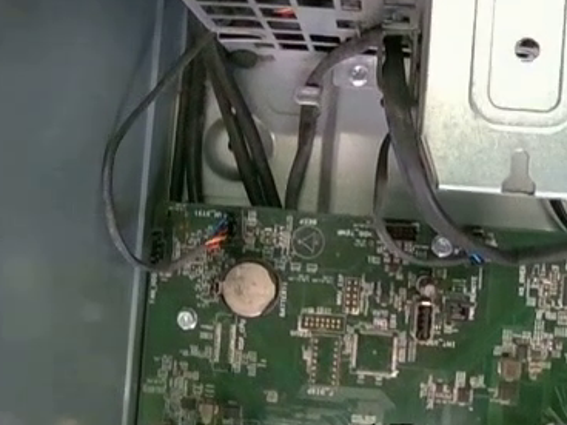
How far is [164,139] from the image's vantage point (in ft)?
0.816

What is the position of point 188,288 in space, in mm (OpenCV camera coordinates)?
(-36, 29, 240)

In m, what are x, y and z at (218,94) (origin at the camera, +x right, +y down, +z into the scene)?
(-0.026, -0.047, 0.246)

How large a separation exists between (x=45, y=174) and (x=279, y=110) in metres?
0.112

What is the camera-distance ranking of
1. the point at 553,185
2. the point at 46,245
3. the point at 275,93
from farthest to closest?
the point at 275,93
the point at 46,245
the point at 553,185

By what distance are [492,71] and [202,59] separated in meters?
0.132

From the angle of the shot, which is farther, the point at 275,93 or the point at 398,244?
the point at 275,93

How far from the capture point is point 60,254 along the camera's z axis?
0.177 metres

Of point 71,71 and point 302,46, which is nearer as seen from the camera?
point 71,71

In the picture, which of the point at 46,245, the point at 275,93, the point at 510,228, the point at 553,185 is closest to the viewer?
the point at 553,185

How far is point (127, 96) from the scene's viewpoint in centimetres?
21.2

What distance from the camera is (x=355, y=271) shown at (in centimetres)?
23.1

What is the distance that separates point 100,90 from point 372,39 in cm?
8.6

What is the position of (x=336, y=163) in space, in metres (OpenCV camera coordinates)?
(0.022, -0.020, 0.246)

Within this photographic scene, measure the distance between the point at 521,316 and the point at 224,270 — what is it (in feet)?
0.369

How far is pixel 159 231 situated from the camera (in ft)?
0.772

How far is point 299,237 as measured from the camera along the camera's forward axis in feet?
0.766

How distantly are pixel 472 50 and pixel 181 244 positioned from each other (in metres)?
0.137

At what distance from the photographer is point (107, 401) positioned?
219mm

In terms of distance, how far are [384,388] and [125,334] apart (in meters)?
0.098

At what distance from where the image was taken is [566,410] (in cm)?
22.0

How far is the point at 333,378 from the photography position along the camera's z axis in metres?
0.232

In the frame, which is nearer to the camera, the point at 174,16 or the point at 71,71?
the point at 71,71
